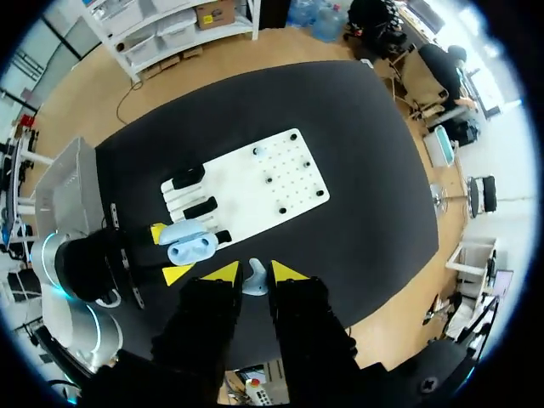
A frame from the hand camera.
Q1. Depth to the surface at (382, 161), please. Report lengths in centimetres.
A1. 36.0

Q2. Need depth of the surface at (113, 218) from the camera. Report lengths in centimetres.
A2. 16.2

Q3. Could you work out the distance between the surface at (107, 178) and the surface at (382, 161)? Report lengths in centimetres.
A3. 66.9

Q4. From this vantage point, how far off is the surface at (122, 94)? Report lengths in centimetres.
A4. 108.1

Q5. How far is the surface at (369, 326) from where the picture was taken? Report lengths in centimetres.
A5. 96.3

Q6. Guess how far the surface at (107, 178) is from the lens. Report lengths in centimetres.
A6. 31.3

Q7. Camera-to-surface at (163, 195) range? Report lengths in centimetres.
A7. 31.9

Q8. what is distance of the surface at (280, 179) to the camera
Report lengths in centimetres.
A8. 33.2

